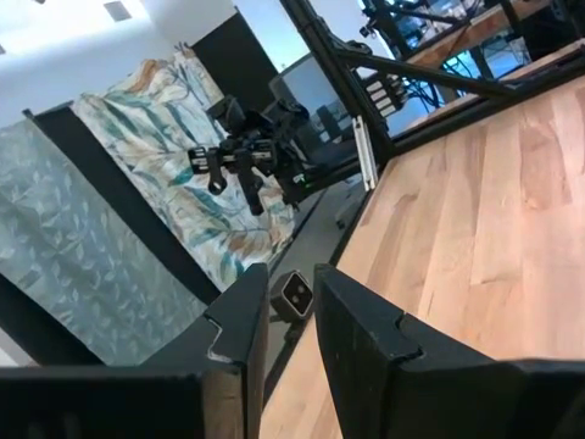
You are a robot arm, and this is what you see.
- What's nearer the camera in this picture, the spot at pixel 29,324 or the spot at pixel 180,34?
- The spot at pixel 29,324.
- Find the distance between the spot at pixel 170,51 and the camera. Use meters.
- The spot at pixel 170,51 sits about 3.64 metres away.
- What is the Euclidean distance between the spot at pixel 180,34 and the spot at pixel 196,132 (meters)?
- I'd say 1.28 metres.
